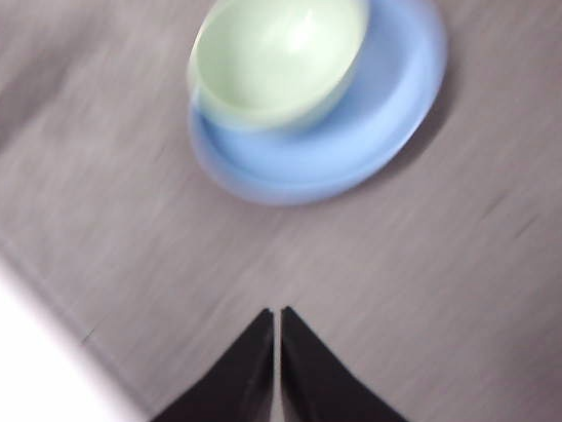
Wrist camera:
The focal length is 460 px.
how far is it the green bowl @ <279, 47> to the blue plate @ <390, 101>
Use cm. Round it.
11

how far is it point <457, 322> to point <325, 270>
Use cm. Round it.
9

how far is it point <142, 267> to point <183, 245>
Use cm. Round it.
4

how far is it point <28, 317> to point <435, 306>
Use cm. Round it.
33

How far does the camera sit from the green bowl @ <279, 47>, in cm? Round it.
42

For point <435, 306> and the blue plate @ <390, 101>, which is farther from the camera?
blue plate @ <390, 101>

